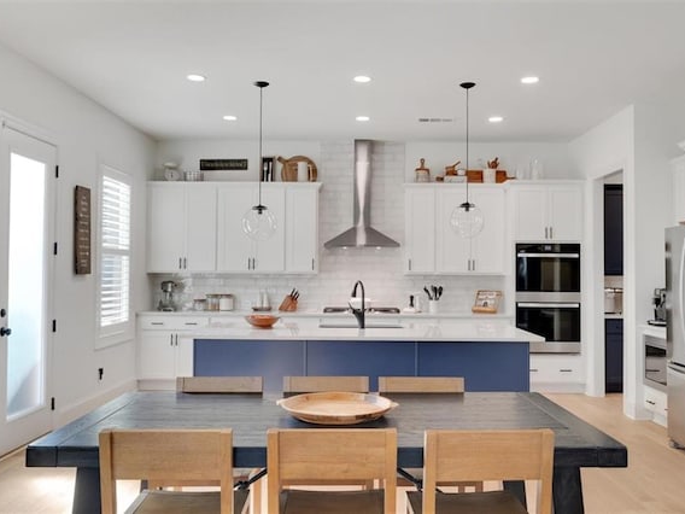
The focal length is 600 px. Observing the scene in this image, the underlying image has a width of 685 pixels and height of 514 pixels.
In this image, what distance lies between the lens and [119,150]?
6.19m

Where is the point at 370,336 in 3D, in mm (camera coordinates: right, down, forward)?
(202, 560, 4215)

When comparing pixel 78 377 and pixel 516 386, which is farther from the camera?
pixel 78 377

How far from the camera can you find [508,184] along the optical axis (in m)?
6.76

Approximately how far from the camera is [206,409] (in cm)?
251

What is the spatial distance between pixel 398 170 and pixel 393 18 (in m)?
3.64

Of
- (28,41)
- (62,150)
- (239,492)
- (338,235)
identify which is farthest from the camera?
(338,235)

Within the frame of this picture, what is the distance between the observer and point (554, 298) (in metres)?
6.57

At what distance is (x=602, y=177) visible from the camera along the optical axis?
634cm

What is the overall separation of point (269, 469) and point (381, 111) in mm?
4458

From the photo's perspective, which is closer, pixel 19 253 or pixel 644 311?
pixel 19 253

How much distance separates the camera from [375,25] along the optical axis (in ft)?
12.1

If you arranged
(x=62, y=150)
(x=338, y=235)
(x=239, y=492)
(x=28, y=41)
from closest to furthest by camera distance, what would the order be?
(x=239, y=492) → (x=28, y=41) → (x=62, y=150) → (x=338, y=235)

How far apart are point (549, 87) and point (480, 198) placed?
2119mm

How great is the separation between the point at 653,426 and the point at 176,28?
4909mm

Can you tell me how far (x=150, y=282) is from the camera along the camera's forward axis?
281 inches

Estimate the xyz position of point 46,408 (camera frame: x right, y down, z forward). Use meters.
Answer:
(-2.32, 1.19, 4.71)

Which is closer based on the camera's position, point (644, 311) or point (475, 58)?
point (475, 58)

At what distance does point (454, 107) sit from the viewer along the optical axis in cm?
561

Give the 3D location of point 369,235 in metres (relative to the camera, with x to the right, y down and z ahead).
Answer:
(0.31, -0.24, 6.82)

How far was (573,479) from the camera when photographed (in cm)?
212

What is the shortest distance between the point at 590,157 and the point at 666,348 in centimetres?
255

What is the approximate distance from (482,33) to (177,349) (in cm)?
470
